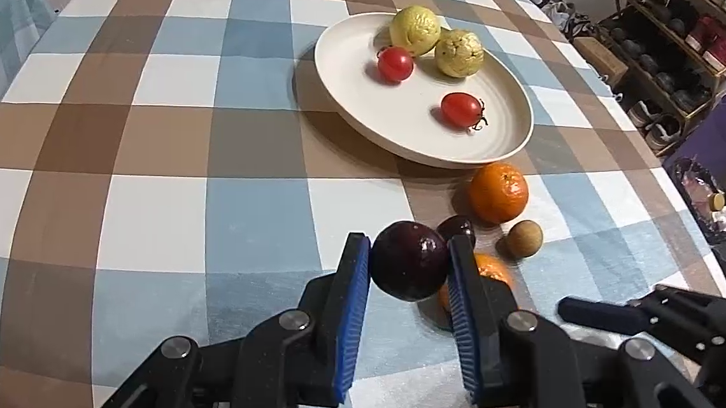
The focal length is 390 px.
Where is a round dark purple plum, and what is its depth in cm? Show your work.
Pixel: (410, 260)
Edge pixels: (410, 221), (410, 302)
Size in pixels = 302 - 221 = 81 px
Real size ~ 2.6 cm
Depth = focal length * real size / size in pixels = 390 * 2.6 / 81 = 12.5 cm
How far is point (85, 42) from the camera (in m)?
0.32
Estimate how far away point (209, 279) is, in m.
0.23
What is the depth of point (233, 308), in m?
0.22
